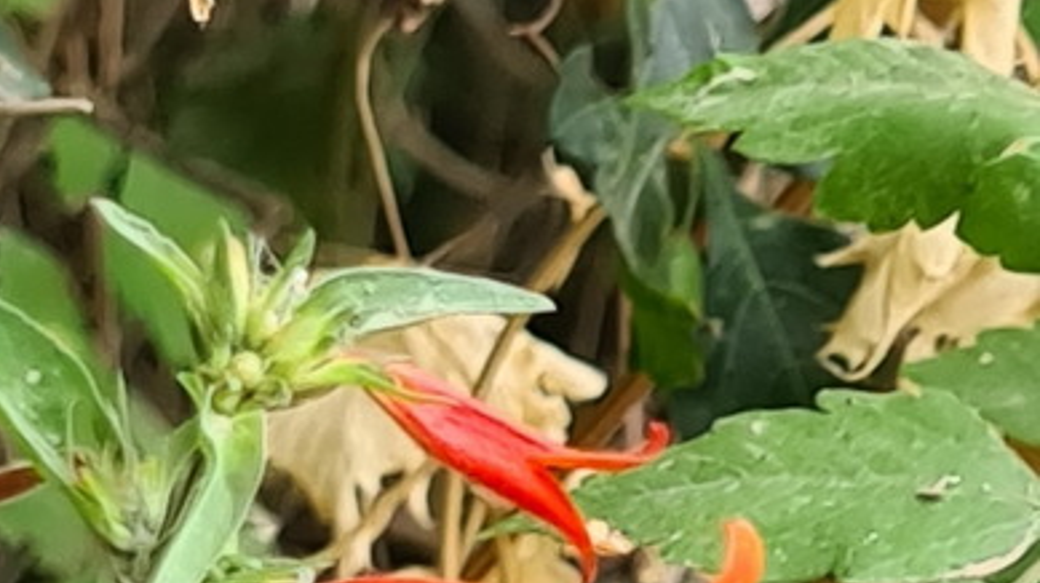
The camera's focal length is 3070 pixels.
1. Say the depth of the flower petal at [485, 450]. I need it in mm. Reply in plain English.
Somewhere near 198 mm.
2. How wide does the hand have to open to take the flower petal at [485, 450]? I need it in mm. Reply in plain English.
Probably around 5 mm.
